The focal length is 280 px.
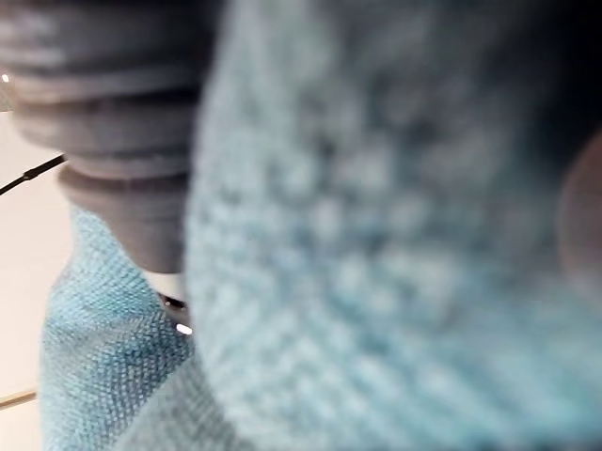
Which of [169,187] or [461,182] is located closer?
[461,182]

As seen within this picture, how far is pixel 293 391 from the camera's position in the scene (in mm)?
91

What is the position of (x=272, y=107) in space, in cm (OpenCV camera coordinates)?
(-0.5, -2.9, 6.5)

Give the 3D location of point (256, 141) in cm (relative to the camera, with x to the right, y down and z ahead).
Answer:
(-1.3, -3.2, 9.5)

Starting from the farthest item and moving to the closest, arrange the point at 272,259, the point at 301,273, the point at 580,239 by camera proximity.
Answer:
1. the point at 272,259
2. the point at 301,273
3. the point at 580,239

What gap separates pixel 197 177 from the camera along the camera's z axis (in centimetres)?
7.9

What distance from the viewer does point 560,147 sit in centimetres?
4.5

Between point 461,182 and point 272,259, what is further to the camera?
point 272,259

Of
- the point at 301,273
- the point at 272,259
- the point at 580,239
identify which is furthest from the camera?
the point at 272,259

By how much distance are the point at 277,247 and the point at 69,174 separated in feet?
0.240

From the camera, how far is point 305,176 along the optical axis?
89 millimetres

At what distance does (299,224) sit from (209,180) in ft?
0.103

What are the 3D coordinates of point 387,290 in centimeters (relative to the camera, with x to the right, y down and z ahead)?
(2.7, 1.6, 8.2)

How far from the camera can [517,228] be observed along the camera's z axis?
4.9cm

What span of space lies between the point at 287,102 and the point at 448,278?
0.052 m

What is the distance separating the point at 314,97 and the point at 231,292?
0.052m

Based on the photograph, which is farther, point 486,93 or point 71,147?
point 71,147

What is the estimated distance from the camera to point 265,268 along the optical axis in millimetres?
86

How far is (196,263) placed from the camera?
0.082 metres

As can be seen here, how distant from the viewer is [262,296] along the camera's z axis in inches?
3.32

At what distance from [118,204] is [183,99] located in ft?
0.131

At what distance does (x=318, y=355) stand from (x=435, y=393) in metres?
0.025

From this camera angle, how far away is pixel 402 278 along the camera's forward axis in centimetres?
8.0
